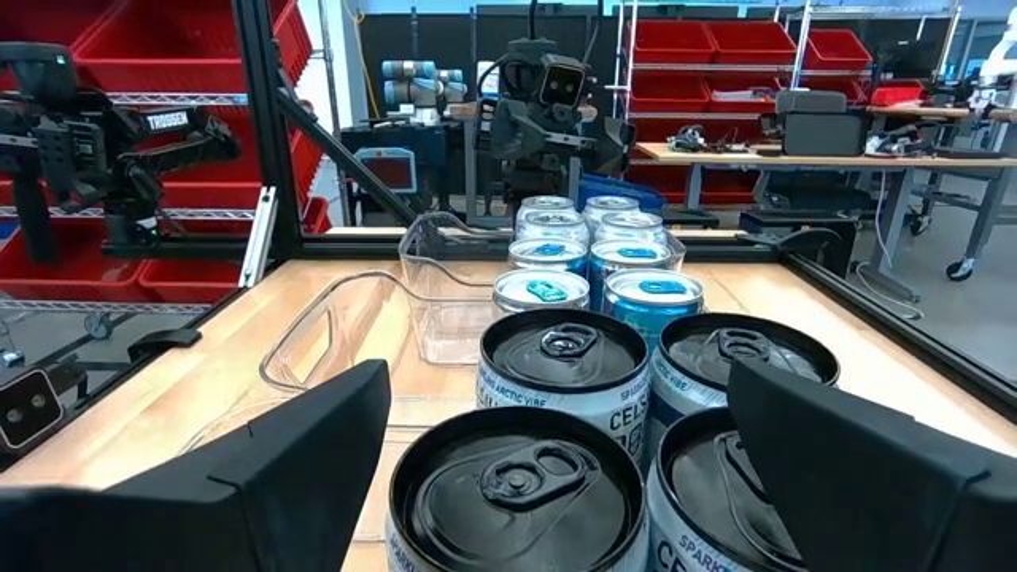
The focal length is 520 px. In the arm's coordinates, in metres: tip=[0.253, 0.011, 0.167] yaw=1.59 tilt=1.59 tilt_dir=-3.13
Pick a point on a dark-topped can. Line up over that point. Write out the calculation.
Dark-topped can: pixel (517, 493)
Spot straight below the gripper: (558, 483)
Offset right in the image ~ -0.010 m
Offset up in the image ~ -0.002 m
Image right, in the arm's axes = (cos(yaw), sin(yaw)) = (cos(1.59), sin(1.59)) = (-0.019, 1.000)
Image up, in the arm's axes = (-sin(yaw), cos(yaw)) = (-1.000, -0.019)
Move = offset right * image right + offset up * image up = -0.010 * (-0.019, 1.000) + (-0.002) * (-1.000, -0.019) = (0.002, -0.010) m
New position = tip + move = (0.253, 0.011) + (0.002, -0.010) = (0.255, 0.001) m
Distance to move = sqrt(0.002**2 + (-0.010)**2) = 0.010 m
Lined up before moving (within 0.02 m)? 0.010 < 0.02, so yes
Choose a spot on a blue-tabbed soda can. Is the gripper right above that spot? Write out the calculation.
Blue-tabbed soda can: pixel (534, 253)
Spot straight below the gripper: (558, 483)
Offset right in the image ~ 0.004 m
Offset up in the image ~ 0.233 m
Image right, in the arm's axes = (cos(yaw), sin(yaw)) = (cos(1.59), sin(1.59)) = (-0.019, 1.000)
Image up, in the arm's axes = (-sin(yaw), cos(yaw)) = (-1.000, -0.019)
Move = offset right * image right + offset up * image up = 0.004 * (-0.019, 1.000) + 0.233 * (-1.000, -0.019) = (-0.233, 0.000) m
New position = tip + move = (0.253, 0.011) + (-0.233, 0.000) = (0.020, 0.011) m
Distance to move = sqrt((-0.233)**2 + 0.000**2) = 0.233 m
Lined up (within 0.02 m)? 0.233 >= 0.02, so no
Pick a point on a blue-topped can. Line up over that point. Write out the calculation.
Blue-topped can: pixel (652, 296)
Spot straight below the gripper: (558, 483)
Offset right in the image ~ 0.063 m
Offset up in the image ~ 0.157 m
Image right, in the arm's axes = (cos(yaw), sin(yaw)) = (cos(1.59), sin(1.59)) = (-0.019, 1.000)
Image up, in the arm's axes = (-sin(yaw), cos(yaw)) = (-1.000, -0.019)
Move = offset right * image right + offset up * image up = 0.063 * (-0.019, 1.000) + 0.157 * (-1.000, -0.019) = (-0.158, 0.060) m
New position = tip + move = (0.253, 0.011) + (-0.158, 0.060) = (0.095, 0.071) m
Distance to move = sqrt((-0.158)**2 + 0.060**2) = 0.169 m
Lined up before moving (within 0.02 m)? 0.169 >= 0.02, so no
